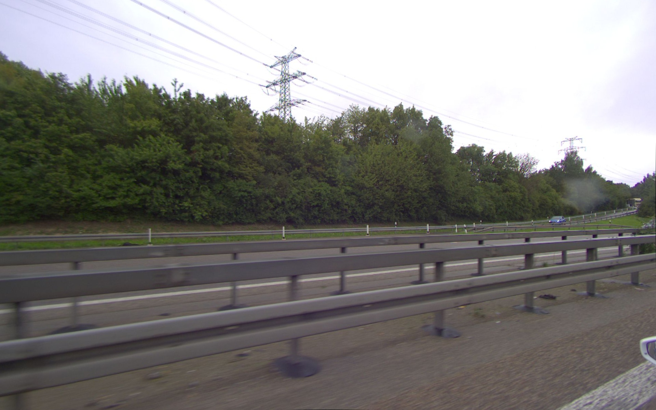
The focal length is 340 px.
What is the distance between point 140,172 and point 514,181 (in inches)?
2610

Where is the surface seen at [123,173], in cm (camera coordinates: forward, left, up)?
(2575, 1588, 249)

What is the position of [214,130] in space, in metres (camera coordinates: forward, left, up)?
(30.86, 10.64, 6.80)

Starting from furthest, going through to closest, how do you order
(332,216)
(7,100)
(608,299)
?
1. (332,216)
2. (7,100)
3. (608,299)

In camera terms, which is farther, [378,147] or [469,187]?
[469,187]

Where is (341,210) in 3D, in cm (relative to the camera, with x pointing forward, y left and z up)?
(3975, -127, -36)

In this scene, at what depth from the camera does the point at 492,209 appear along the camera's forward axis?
6050cm

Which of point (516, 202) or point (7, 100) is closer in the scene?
point (7, 100)

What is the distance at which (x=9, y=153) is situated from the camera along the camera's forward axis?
22579mm

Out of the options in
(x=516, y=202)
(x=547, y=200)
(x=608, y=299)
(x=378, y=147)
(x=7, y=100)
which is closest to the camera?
(x=608, y=299)

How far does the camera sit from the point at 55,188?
76.1 ft

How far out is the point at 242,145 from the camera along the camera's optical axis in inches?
1290

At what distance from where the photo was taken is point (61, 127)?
2368 cm

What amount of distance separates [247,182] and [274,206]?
4.25 m

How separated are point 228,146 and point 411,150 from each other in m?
23.7

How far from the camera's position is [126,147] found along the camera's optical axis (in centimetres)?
2588

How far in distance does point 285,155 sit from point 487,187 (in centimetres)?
4409

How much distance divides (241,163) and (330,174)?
429 inches

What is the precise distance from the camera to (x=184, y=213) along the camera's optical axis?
2802 cm

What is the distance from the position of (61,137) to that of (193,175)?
29.6 feet

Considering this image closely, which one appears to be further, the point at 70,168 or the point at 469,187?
the point at 469,187

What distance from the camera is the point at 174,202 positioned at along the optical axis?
28122 mm

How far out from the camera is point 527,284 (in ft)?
15.2
